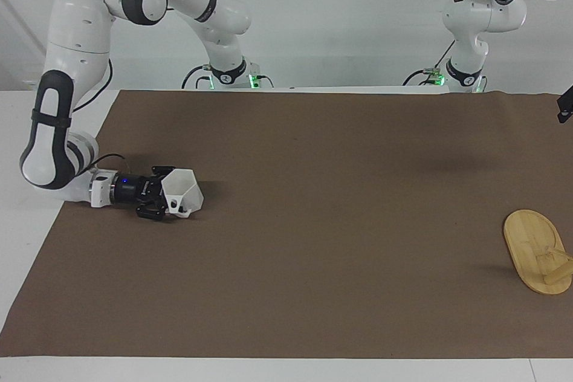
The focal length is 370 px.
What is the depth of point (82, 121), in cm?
114.9
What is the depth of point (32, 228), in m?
0.94
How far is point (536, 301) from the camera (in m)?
0.86
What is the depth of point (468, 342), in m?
0.80
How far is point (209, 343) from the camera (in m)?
0.80
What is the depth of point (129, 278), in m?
0.87
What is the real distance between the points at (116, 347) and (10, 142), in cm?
73.9
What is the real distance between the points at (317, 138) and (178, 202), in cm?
43.6
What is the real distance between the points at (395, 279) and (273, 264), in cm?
29.5
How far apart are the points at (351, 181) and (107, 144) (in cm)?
72.9
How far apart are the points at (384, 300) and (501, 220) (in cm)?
38.0
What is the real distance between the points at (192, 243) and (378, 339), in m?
0.50
